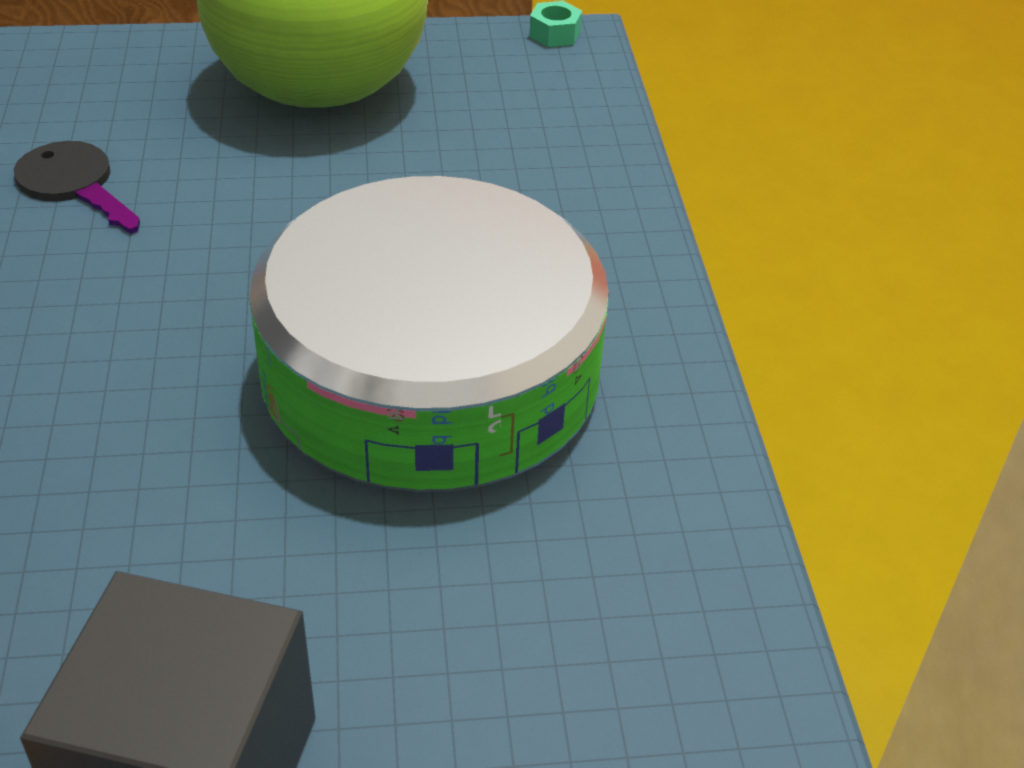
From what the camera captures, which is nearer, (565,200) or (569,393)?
(569,393)

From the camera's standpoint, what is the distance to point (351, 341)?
29.8cm

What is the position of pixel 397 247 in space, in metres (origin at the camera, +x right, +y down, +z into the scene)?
(-0.028, -0.033, 0.323)

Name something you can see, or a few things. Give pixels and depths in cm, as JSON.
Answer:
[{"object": "key", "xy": [72, 179], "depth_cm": 39.3}]

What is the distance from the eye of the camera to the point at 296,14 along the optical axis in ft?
1.266

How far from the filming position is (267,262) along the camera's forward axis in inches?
12.49

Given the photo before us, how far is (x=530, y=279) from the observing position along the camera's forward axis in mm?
316

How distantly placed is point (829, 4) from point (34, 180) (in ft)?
6.409

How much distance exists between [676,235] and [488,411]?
4.69 inches

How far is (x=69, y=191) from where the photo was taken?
38.9 centimetres

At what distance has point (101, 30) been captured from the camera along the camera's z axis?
18.19 inches

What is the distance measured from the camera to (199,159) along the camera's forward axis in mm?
408

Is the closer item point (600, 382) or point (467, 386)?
point (467, 386)

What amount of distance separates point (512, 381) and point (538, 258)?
0.136ft

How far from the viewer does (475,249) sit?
324 millimetres

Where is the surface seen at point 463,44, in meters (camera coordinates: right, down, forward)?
(-0.017, -0.117, 0.463)

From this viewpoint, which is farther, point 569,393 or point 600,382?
point 600,382

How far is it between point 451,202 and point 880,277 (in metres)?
1.392
